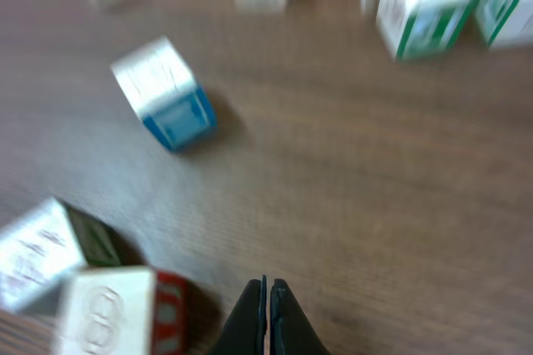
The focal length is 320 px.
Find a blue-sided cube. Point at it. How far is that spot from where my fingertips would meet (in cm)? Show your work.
Where the fingertips would meet: at (266, 294), depth ~ 9.5 cm
Blue-sided cube: at (162, 89), depth ~ 13.6 cm
Forward = object depth - fingertip depth = 13.6 - 9.5 = 4.1 cm
Right of the fingertips ~ -4.5 cm
Down from the fingertips ~ -7.2 cm
Distance = sqrt(forward**2 + right**2 + down**2) = sqrt(4.1**2 + (-4.5)**2 + (-7.2)**2) = 9.4 cm
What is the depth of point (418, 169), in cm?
13.9
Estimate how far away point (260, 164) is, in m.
0.151
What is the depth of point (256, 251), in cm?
13.4
